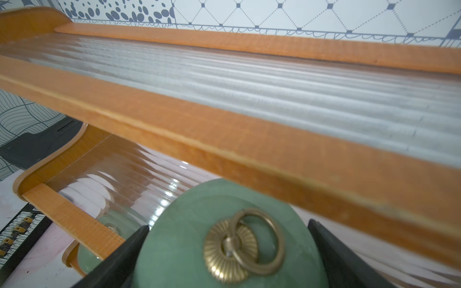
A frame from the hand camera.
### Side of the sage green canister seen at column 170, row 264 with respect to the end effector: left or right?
I'd say left.

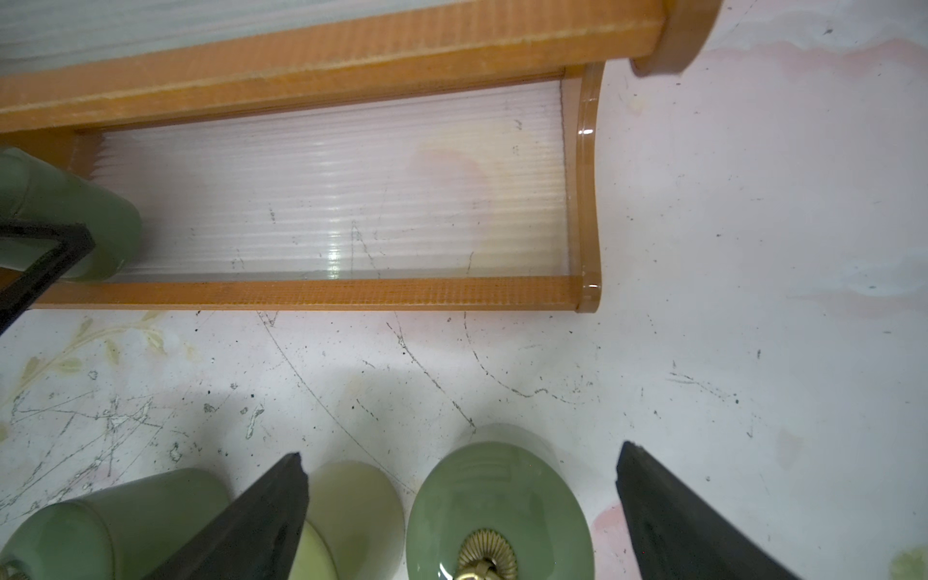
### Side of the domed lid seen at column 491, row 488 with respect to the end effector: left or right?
I'd say right.

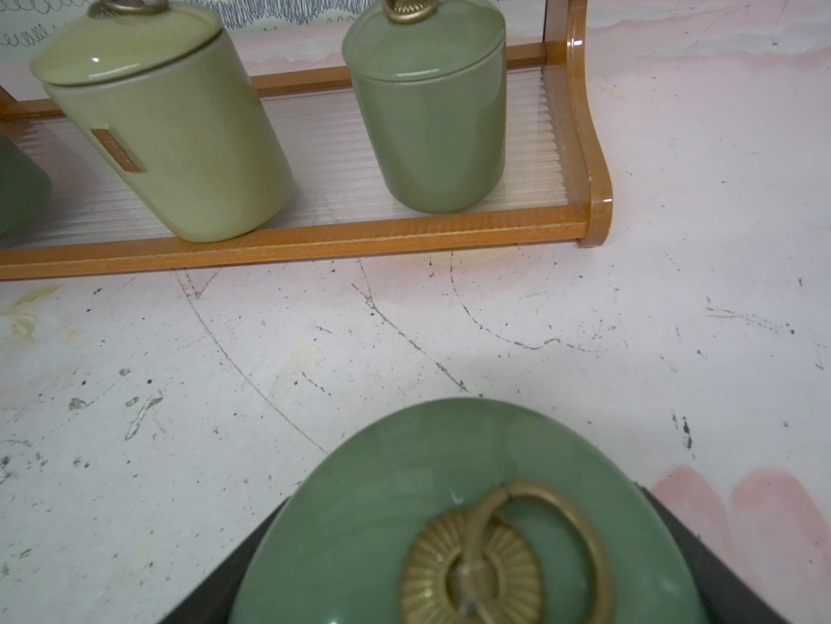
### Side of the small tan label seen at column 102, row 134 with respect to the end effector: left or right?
I'd say left.

